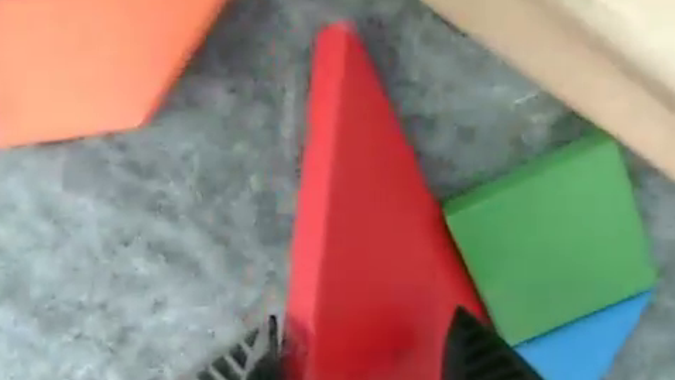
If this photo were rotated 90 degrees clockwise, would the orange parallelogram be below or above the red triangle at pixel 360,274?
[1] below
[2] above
2
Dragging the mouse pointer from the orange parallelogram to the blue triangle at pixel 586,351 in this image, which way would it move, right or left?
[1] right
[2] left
1
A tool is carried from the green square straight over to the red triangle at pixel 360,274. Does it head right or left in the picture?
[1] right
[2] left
2
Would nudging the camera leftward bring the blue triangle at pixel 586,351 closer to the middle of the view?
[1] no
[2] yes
1
